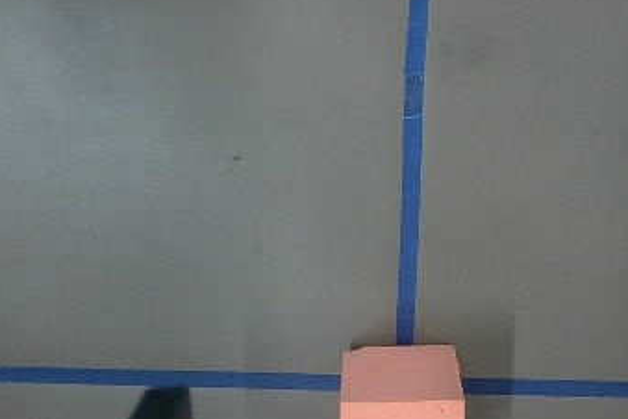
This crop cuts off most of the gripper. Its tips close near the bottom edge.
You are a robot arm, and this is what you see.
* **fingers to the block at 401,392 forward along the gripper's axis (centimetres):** 25.1
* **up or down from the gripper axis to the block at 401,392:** down
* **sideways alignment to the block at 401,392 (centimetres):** left by 0.7
